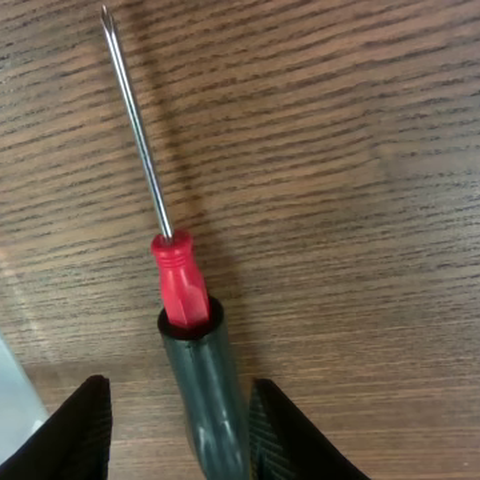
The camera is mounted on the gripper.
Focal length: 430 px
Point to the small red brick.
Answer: The camera can't see the small red brick from here.
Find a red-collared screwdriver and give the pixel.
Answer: (x=183, y=282)
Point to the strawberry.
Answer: This photo doesn't show any strawberry.
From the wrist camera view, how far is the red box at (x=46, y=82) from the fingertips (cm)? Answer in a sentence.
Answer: I can't answer that: there isn't a red box in the photo.
